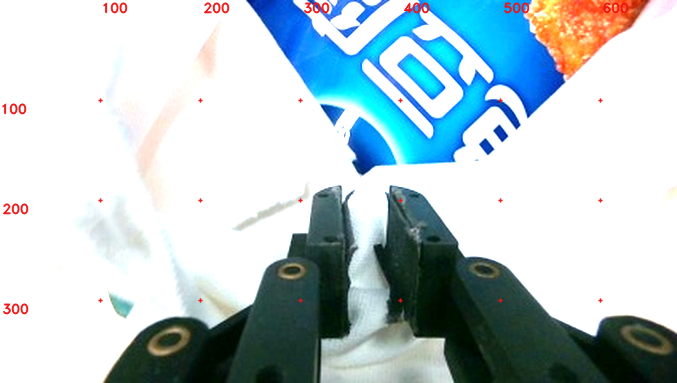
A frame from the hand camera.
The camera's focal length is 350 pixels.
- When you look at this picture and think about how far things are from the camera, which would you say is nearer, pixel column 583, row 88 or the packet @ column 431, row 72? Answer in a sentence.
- It looks like pixel column 583, row 88 is nearer.
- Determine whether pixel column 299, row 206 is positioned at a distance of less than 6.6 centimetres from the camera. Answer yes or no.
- No.
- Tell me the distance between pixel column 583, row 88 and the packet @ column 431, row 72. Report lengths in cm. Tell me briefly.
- roughly 4.9 centimetres
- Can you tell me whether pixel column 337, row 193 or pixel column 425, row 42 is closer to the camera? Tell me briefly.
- Looks like pixel column 337, row 193.
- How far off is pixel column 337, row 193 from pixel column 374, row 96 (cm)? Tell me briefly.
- Roughly 5.2 centimetres.
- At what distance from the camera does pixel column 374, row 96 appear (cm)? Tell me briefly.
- Close to 13.2 centimetres.
